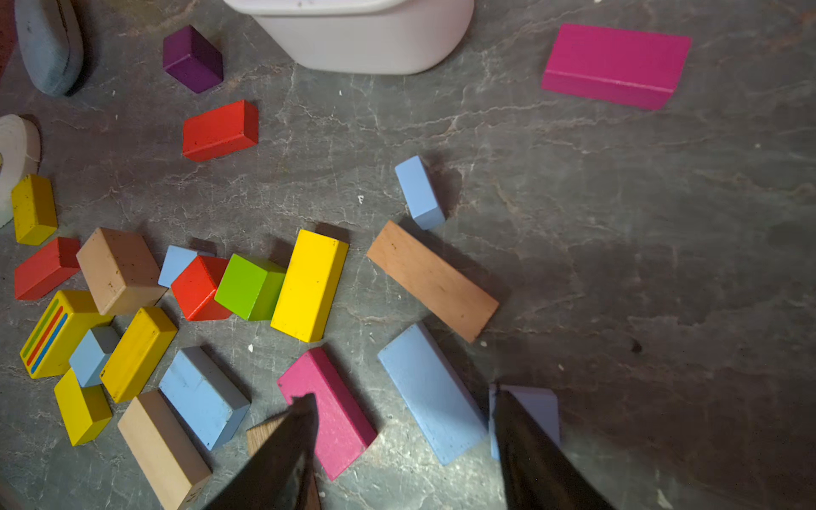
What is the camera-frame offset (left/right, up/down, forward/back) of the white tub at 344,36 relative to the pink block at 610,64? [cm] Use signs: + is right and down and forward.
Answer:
[-14.0, -2.3, +1.4]
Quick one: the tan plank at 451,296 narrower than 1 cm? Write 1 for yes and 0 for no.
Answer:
0
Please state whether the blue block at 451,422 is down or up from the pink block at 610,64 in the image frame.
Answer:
down
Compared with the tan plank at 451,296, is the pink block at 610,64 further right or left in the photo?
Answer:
right
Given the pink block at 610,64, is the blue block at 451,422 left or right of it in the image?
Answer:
left
